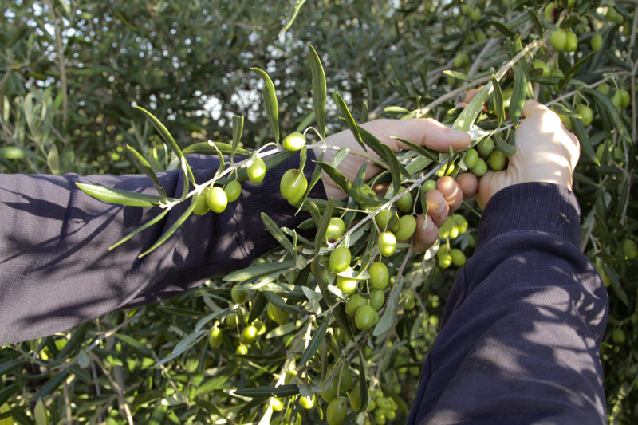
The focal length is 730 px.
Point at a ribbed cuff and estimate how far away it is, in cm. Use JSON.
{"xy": [273, 206], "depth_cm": 71.4}
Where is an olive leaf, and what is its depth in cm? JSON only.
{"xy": [269, 102], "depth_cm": 58.8}
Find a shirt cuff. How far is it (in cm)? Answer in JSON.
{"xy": [532, 212], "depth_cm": 63.2}
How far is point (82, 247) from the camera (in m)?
0.659
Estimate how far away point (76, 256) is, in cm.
65.8
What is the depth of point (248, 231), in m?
0.716
